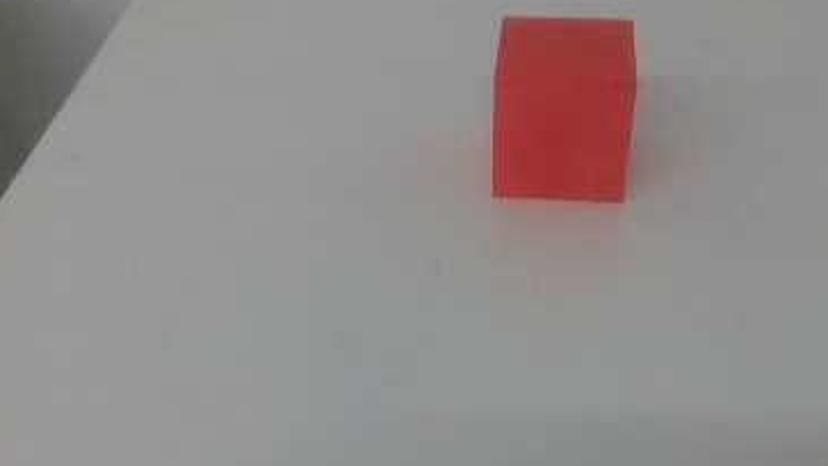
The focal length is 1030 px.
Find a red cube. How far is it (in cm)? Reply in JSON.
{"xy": [566, 110], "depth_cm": 37.0}
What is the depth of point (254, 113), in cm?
45.3
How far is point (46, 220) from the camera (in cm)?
39.3
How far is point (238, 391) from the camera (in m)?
0.320
